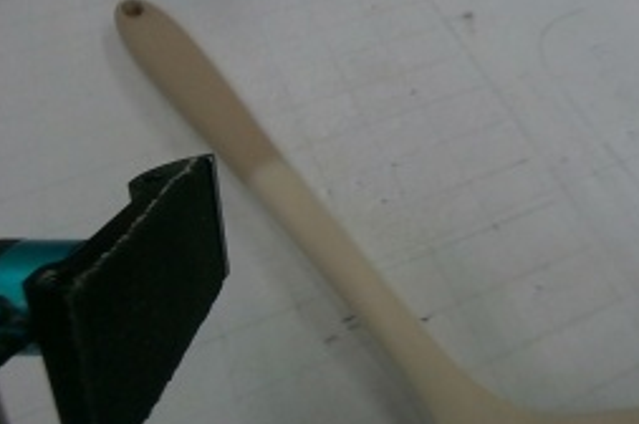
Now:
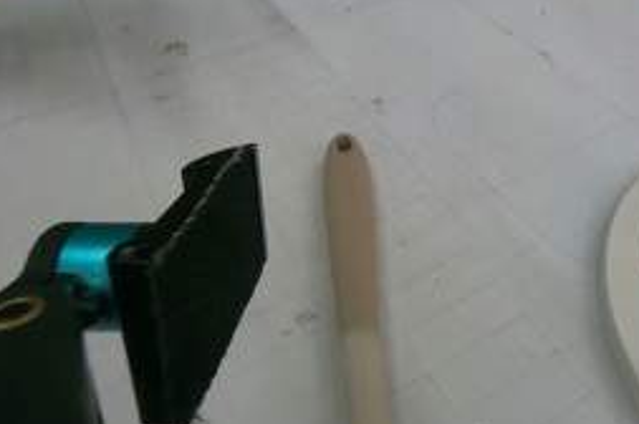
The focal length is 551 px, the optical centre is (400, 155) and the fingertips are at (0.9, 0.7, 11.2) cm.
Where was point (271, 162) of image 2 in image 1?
[321, 89]
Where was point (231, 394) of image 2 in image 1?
[251, 421]
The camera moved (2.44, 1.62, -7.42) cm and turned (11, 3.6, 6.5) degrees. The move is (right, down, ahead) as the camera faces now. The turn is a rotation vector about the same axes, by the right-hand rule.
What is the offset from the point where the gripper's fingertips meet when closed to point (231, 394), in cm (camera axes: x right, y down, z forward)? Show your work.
In image 1: (251, 421)
Lens distortion: small
Without the rotation = (251, 421) rotated by (-11, -3.6, -6.5) degrees = (234, 594)
Disparity in y = 594 - 394 = 200 px
Pixels from centre = 594 - 155 = 439 px
Depth = (focal length × move down - pixels from centre × move ahead) / disparity = (551 × 1.62 - 439 × (-7.42)) / 200 = (892.62 - (-3257.38)) / 200 = 4150 / 200 = 20.8 cm
Right of the camera = (x - centre x) × depth / focal length = (231 - 400) × 20.8 / 551 = -6.4 cm
Down from the camera = (y - centre y) × depth / focal length = (394 - 155) × 20.8 / 551 = 9.0 cm
Offset = (right, down, depth) - fingertips = (-6.4, 9.0, 20.8) - (0.9, 0.7, 11.2) = (-7.3, 8.3, 9.6) cm
Between the fingers? no
